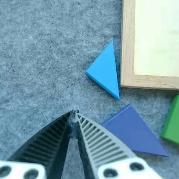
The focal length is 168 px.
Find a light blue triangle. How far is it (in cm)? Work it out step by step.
Pixel: (106, 70)
Opposite edges: (85, 73), (116, 70)
Size in the image = √((116 − 85)² + (73 − 70)²) = 31 px
Real size ≈ 2.3 cm
Distance = focal length × real size ÷ size in the image = 168 × 2.3 ÷ 31 = 12.5 cm
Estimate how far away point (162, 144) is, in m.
0.12
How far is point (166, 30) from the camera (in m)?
0.14
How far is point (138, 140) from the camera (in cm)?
11.7
